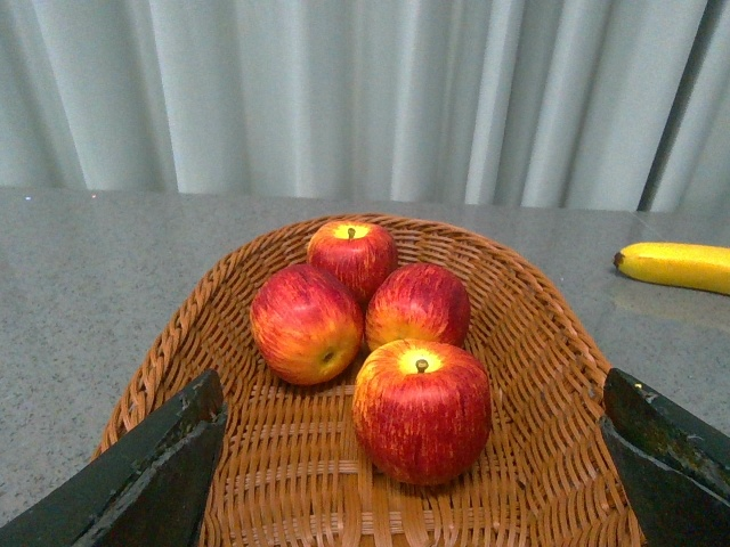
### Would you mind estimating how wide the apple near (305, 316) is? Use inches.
Somewhere near 2.5 inches.

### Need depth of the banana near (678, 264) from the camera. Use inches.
Roughly 16.7 inches.

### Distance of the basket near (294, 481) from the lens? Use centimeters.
I'd estimate 23.4 centimeters.

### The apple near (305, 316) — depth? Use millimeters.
262 millimeters, roughly.

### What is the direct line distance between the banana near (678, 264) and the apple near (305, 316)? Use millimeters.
Estimated: 369 millimeters.

